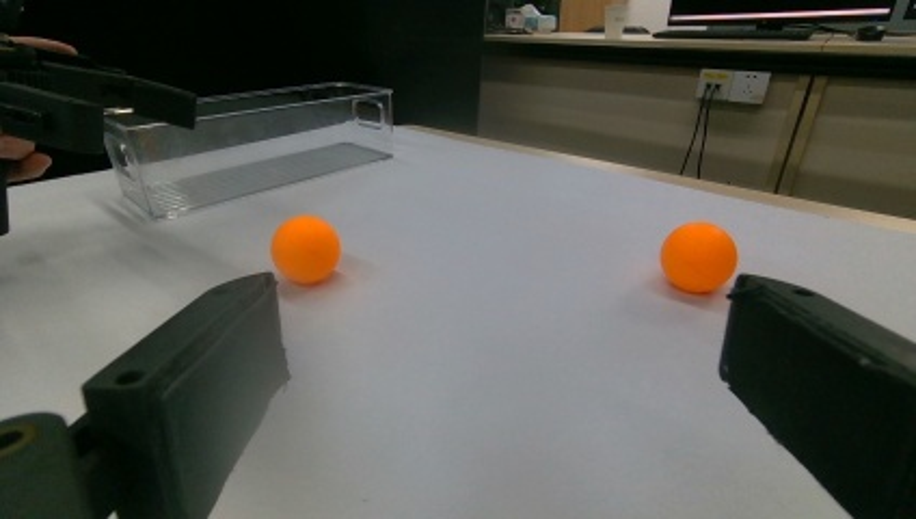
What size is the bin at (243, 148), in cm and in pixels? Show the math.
Physical span ≈ 25.7 cm
Edge pixels: (115, 172), (392, 115)
Apparent span = sqrt((392 - 115)^2 + (172 - 115)^2) = 283 px
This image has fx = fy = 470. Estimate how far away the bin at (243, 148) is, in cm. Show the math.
Distance = focal length * physical span / apparent span = 470 * 25.7 / 283 = 42.7 cm
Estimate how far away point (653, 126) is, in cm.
149.4
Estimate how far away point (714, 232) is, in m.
0.257
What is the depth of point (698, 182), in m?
0.494
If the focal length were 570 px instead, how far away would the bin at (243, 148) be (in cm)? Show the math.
Distance = focal length * physical span / apparent span = 570 * 25.7 / 283 = 51.8 cm
